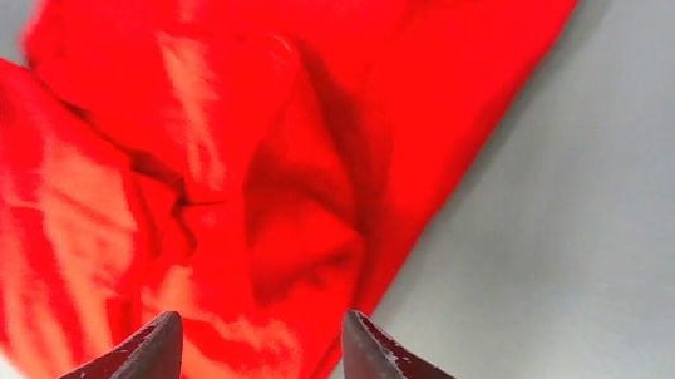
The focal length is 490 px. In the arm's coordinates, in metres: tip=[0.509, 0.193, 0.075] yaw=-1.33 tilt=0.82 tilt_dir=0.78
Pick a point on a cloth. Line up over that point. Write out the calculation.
Cloth: pixel (236, 132)
Going straight down, the gripper lands at: (308, 295)
Error right in the image ≈ -0.021 m
Error up in the image ≈ 0.057 m
Image right, in the arm's axes = (cos(yaw), sin(yaw)) = (cos(-1.33), sin(-1.33)) = (0.238, -0.971)
Image up, in the arm's axes = (-sin(yaw), cos(yaw)) = (0.971, 0.238)
Move = error right × image right + error up × image up = -0.021 × (0.238, -0.971) + 0.057 × (0.971, 0.238) = (0.050, 0.034) m
Target = tip + move = (0.509, 0.193) + (0.050, 0.034) = (0.559, 0.227) m
Length of the move = √(0.050² + 0.034²) = 0.060 m
Lined up to begin with (within 0.02 m)? 0.060 ≥ 0.02, so no
